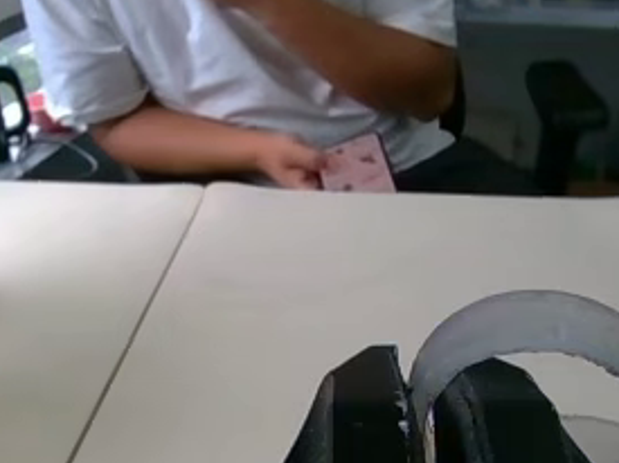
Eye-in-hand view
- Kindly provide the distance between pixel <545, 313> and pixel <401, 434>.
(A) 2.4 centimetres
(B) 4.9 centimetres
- (A)
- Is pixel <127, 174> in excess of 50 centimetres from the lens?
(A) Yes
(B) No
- (A)
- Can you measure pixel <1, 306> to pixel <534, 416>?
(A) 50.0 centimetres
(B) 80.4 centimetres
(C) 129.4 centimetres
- (A)
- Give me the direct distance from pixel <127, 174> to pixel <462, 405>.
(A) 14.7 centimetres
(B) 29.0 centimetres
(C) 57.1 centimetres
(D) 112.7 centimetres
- (D)
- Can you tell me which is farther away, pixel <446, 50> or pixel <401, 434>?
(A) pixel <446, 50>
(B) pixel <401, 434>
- (A)
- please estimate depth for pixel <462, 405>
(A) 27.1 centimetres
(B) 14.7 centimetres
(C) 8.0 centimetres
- (C)
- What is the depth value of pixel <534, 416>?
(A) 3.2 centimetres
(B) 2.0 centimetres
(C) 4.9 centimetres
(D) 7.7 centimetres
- (D)
